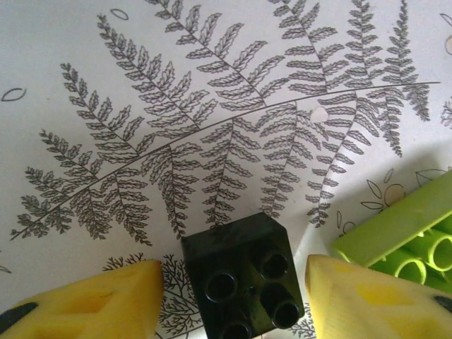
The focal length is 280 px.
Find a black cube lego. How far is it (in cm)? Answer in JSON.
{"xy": [244, 279], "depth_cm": 8.1}
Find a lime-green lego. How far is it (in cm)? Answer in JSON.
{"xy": [409, 234], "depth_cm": 9.0}
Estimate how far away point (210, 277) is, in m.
0.08
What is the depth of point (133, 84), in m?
0.09
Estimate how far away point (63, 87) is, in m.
0.08
